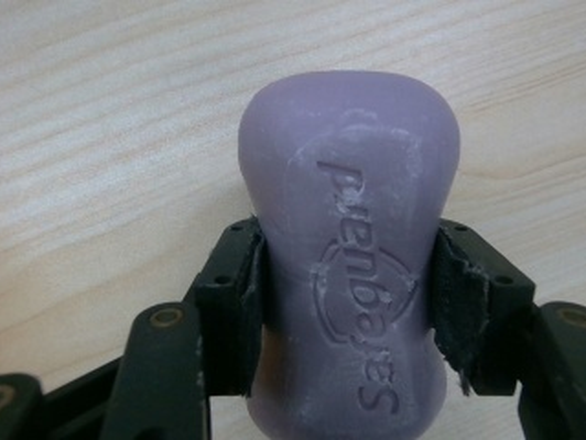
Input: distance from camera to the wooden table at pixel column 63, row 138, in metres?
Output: Approximately 0.142 metres.
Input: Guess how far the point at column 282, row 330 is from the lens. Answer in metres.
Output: Approximately 0.085 metres.
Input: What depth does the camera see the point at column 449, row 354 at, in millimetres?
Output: Approximately 81 millimetres.
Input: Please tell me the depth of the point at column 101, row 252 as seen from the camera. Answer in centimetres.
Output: Approximately 14.4 centimetres.
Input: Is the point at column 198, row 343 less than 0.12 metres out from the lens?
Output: Yes.
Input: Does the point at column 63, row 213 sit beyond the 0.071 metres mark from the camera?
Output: Yes.
